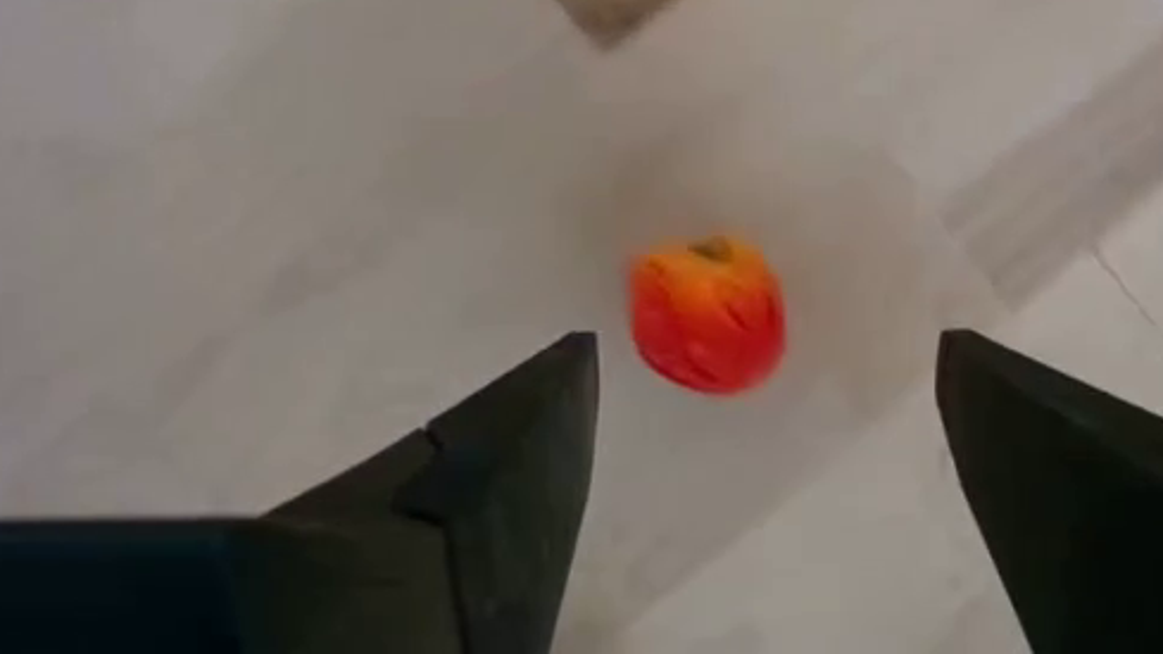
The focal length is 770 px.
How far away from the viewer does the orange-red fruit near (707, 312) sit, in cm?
13.3 cm

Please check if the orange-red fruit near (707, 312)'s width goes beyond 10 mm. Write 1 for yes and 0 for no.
1

